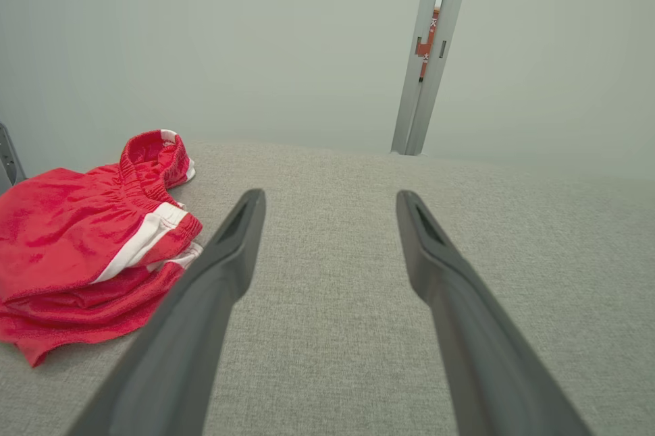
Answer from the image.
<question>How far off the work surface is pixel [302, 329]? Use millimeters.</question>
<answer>0</answer>
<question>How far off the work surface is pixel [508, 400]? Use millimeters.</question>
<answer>148</answer>
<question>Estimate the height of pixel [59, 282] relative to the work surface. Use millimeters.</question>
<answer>37</answer>
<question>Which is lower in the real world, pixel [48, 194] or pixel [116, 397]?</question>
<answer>pixel [48, 194]</answer>
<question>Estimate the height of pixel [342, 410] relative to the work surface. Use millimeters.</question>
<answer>0</answer>
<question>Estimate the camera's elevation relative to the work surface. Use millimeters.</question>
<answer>203</answer>
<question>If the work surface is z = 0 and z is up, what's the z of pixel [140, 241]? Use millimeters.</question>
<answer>42</answer>
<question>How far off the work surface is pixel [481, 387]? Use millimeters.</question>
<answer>146</answer>
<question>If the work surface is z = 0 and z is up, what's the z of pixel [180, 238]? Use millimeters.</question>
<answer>34</answer>
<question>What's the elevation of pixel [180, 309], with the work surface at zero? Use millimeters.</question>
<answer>144</answer>
